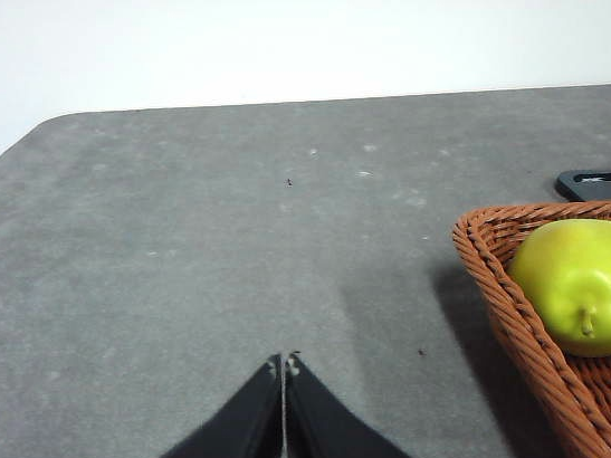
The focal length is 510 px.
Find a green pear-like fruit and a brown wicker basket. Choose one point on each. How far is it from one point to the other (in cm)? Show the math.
Green pear-like fruit: pixel (571, 267), depth ≈ 23.6 cm
Brown wicker basket: pixel (583, 393), depth ≈ 18.8 cm
Gap in the image plane ≈ 5.2 cm
Depth gap = 23.6 − 18.8 = 4.8 cm
Distance = √(gap in the image plane² + depth gap²) = √(5.2² + 4.8²) = 7.1 cm
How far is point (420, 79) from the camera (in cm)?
73.3
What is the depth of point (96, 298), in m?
0.359
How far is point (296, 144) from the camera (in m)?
0.593
